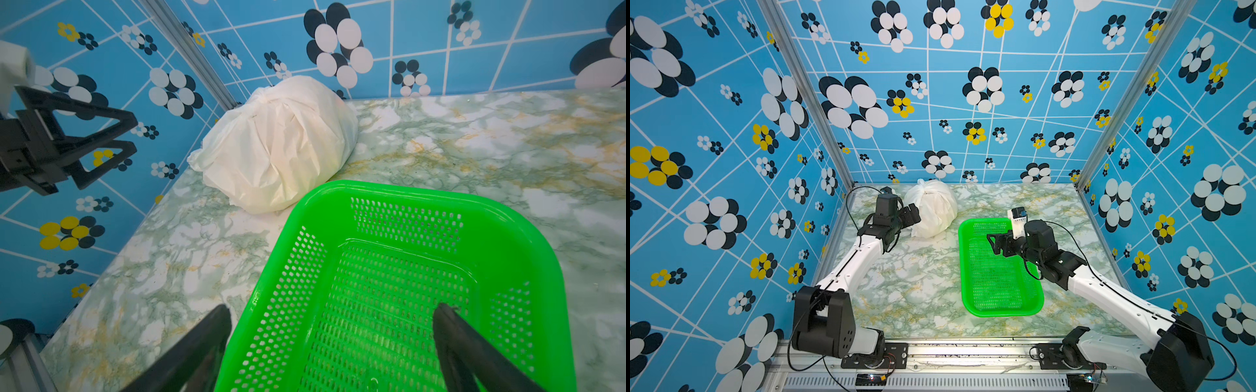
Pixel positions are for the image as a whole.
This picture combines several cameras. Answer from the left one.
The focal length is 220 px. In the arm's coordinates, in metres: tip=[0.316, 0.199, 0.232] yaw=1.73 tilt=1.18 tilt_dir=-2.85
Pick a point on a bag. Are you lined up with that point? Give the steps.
Bag: pixel (277, 146)
Where the gripper would land, going straight down: (386, 354)
Error right in the image ≈ -0.116 m
Error up in the image ≈ 0.257 m
Image right, in the arm's axes = (cos(yaw), sin(yaw)) = (cos(1.73), sin(1.73)) = (-0.159, 0.987)
Image up, in the arm's axes = (-sin(yaw), cos(yaw)) = (-0.987, -0.159)
Move = error right × image right + error up × image up = -0.116 × (-0.159, 0.987) + 0.257 × (-0.987, -0.159) = (-0.235, -0.155) m
Target = tip + move = (0.316, 0.199) + (-0.235, -0.155) = (0.081, 0.044) m
Distance to move = √((-0.235)² + (-0.155)²) = 0.282 m
Lined up (within 0.02 m)? 0.282 ≥ 0.02, so no
